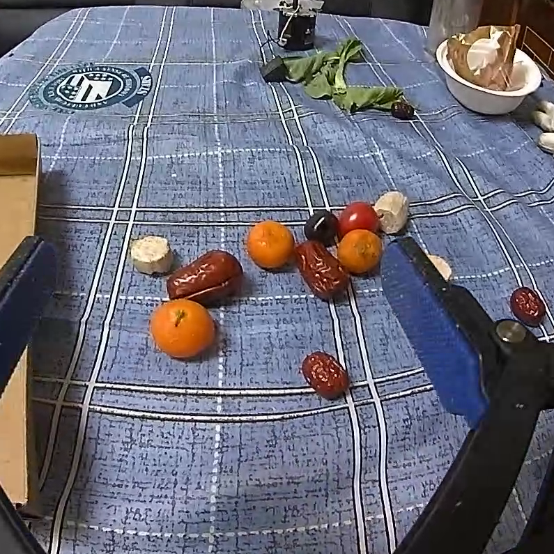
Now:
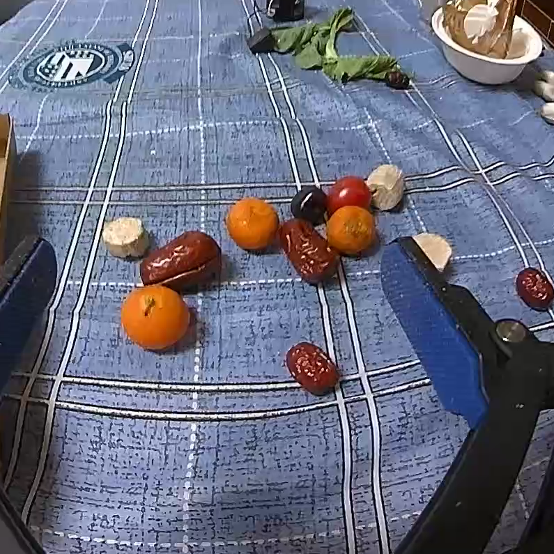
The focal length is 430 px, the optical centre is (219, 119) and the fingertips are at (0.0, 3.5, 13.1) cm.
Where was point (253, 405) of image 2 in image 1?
[271, 408]
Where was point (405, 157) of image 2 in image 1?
[409, 185]
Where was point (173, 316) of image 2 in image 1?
[200, 328]
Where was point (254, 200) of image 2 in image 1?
[271, 222]
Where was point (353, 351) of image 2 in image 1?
[361, 360]
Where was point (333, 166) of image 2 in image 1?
[342, 192]
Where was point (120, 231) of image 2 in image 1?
[148, 249]
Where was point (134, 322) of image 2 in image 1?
[163, 332]
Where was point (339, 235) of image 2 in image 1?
[349, 255]
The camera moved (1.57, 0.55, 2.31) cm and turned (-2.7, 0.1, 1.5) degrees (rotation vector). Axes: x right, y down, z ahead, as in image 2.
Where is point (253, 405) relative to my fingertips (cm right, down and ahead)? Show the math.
Same point in image 1: (271, 408)
Lens distortion: too large to triangulate
Depth ≈ 17.8 cm
Right of the camera ≈ 1.6 cm
Down from the camera ≈ 14.1 cm
Offset = (right, down, depth) - fingertips = (1.6, 14.1, 17.8) - (0.0, 3.5, 13.1) = (1.6, 10.6, 4.7) cm
Between the fingers? no
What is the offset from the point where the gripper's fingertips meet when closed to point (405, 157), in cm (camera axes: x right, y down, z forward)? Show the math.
Same point in image 1: (409, 185)
Lens distortion: too large to triangulate
Depth ≈ 34.2 cm
Right of the camera ≈ 15.8 cm
Down from the camera ≈ 3.2 cm
Offset = (right, down, depth) - fingertips = (15.8, 3.2, 34.2) - (0.0, 3.5, 13.1) = (15.8, -0.3, 21.1) cm
Between the fingers? no
